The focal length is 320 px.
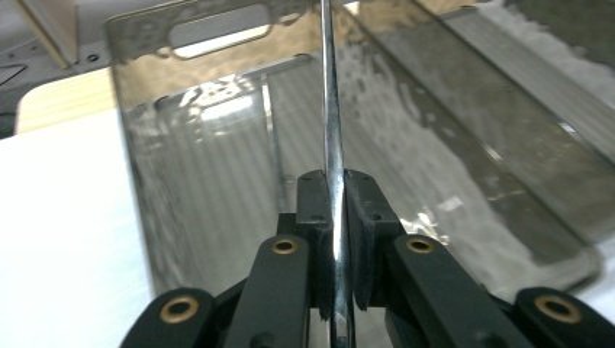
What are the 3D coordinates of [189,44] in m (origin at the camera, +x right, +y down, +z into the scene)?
(-0.094, -0.104, 0.250)

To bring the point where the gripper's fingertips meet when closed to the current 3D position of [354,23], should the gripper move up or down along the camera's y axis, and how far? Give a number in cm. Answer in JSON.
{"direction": "up", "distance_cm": 10.6}

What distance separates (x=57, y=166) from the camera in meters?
0.236

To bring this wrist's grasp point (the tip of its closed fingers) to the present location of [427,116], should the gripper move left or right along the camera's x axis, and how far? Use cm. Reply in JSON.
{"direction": "right", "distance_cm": 5.7}

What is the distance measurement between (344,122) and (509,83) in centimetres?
11.6

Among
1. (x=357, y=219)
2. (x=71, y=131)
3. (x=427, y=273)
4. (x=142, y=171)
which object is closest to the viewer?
(x=427, y=273)

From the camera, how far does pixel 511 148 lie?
0.182m

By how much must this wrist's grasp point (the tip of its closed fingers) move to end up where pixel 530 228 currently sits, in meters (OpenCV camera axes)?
(0.088, 0.016, 0.024)

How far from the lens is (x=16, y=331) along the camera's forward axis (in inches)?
6.82

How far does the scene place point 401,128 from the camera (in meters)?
0.202

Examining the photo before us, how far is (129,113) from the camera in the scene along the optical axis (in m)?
0.175

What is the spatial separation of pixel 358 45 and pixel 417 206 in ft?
0.378

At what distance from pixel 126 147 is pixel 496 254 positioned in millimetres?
190

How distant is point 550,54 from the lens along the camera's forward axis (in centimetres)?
28.8

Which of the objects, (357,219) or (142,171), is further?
(142,171)

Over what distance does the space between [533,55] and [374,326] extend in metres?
0.294

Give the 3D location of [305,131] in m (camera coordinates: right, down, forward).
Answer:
(-0.002, -0.034, 0.250)

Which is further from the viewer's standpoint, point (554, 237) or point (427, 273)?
point (554, 237)

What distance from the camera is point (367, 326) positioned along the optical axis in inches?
6.72

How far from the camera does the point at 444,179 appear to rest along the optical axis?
180 mm

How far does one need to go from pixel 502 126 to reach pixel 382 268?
151 mm

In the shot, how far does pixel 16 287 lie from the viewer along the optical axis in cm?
18.6

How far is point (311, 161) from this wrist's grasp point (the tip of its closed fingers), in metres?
0.121

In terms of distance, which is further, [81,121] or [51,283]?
[81,121]

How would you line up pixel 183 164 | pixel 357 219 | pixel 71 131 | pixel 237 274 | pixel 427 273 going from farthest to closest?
pixel 71 131 → pixel 183 164 → pixel 237 274 → pixel 357 219 → pixel 427 273

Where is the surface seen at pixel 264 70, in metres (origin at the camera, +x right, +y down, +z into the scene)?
(-0.040, -0.097, 0.292)

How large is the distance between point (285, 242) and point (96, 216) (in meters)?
0.195
